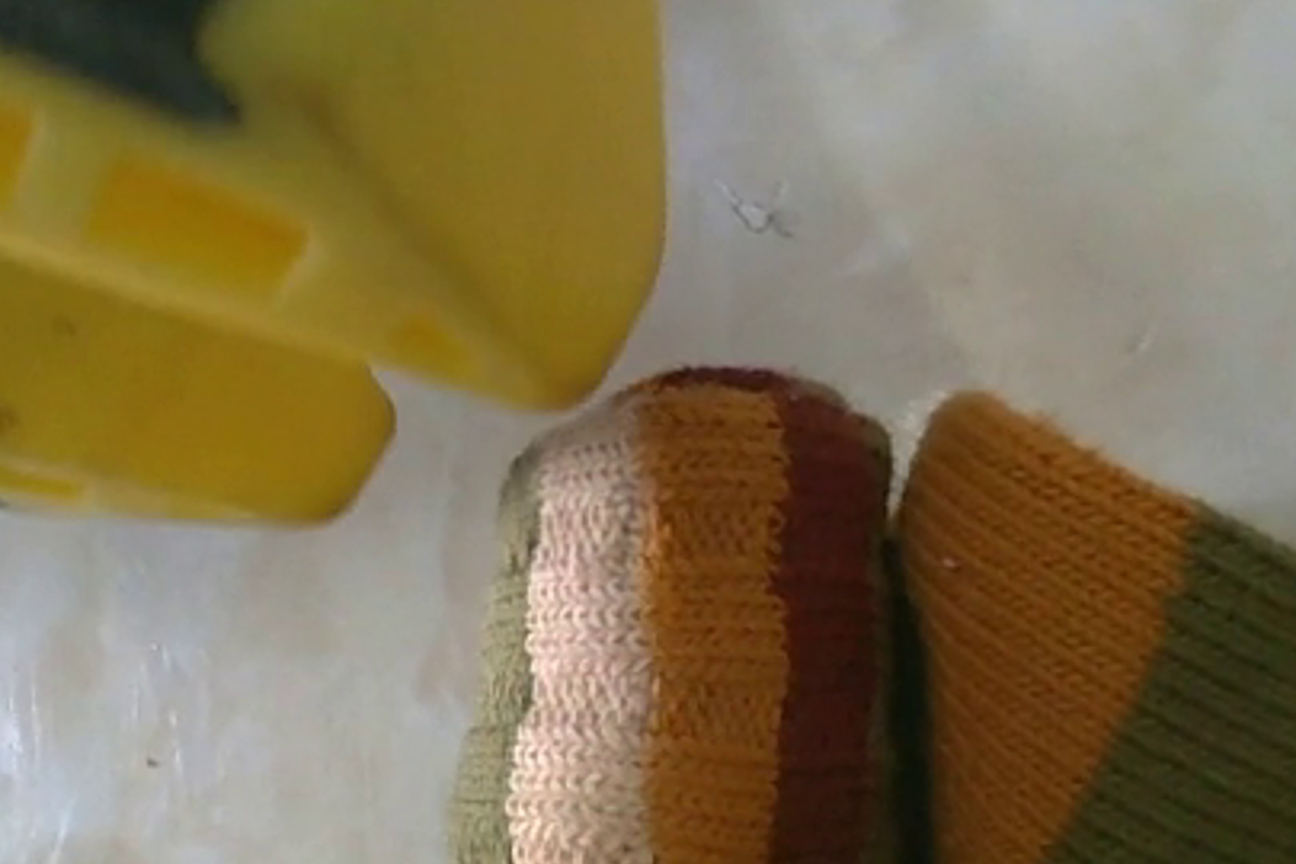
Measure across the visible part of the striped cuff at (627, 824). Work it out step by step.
Real size: about 3.1 cm
Endpoints: (453, 796), (860, 863)
Size in pixels = sqrt((860 - 453)^2 + (863 - 796)^2) = 412 px
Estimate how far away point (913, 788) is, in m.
0.097
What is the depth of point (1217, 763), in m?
0.090
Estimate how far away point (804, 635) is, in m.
0.087
